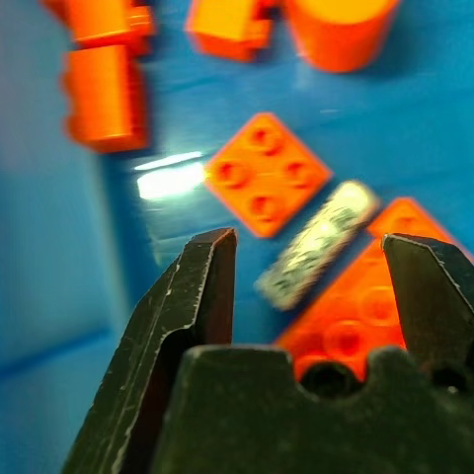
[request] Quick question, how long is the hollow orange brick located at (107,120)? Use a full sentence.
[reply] The true length of the hollow orange brick located at (107,120), not its pixel size, is 36 millimeters.
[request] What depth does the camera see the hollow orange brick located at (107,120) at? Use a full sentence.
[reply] From where the picture was taken, the hollow orange brick located at (107,120) is about 133 millimeters away.
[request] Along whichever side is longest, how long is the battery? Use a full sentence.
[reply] Judging from the image, the battery is about 51 millimeters long.
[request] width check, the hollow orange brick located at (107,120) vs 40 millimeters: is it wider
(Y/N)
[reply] N
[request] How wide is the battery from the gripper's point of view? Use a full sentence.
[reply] Side to side, the width of the battery is about 14 millimeters.
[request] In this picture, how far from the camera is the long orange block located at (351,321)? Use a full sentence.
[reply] In this image, the depth of the long orange block located at (351,321) is roughly 125 millimeters.
